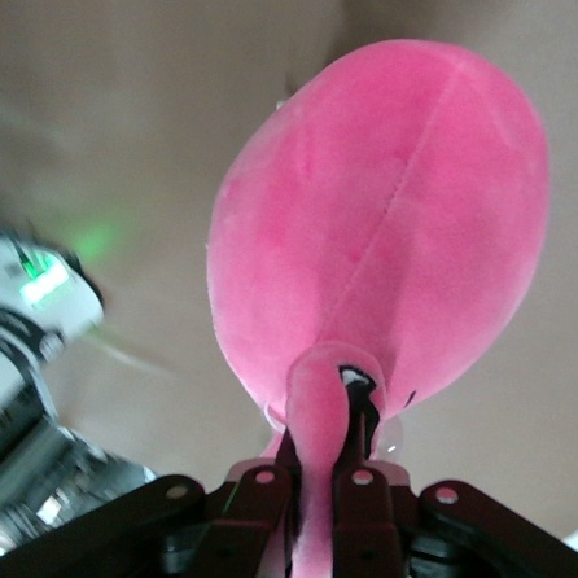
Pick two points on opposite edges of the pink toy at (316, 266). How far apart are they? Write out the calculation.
Real span ≈ 11.8 cm
Edge pixels: (217, 197), (464, 370)
Apparent span = √((464 − 217)² + (370 − 197)²) = 302 px
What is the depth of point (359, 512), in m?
0.10
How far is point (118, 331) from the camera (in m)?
0.97
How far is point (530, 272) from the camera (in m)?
0.20
